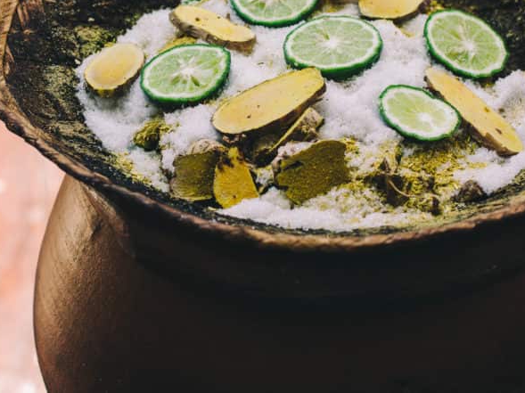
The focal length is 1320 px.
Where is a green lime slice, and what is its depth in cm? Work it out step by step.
Pixel: (332, 45)
Edge pixels: (283, 47), (381, 45)
Apparent size = sqrt((381 - 283)^2 + (47 - 45)^2) = 98 px
Physical size ≈ 4.6 cm
Depth = focal length * physical size / apparent size = 1320 * 4.6 / 98 = 62.0 cm
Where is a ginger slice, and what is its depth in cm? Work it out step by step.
Pixel: (269, 102)
Edge pixels: (214, 126), (324, 80)
Apparent size = sqrt((324 - 214)^2 + (126 - 80)^2) = 119 px
Physical size ≈ 5.3 cm
Depth = focal length * physical size / apparent size = 1320 * 5.3 / 119 = 58.8 cm
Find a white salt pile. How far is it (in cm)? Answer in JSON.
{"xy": [337, 114], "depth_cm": 60.3}
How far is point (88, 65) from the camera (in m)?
0.629
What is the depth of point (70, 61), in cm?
63.3
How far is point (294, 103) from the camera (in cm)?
58.8
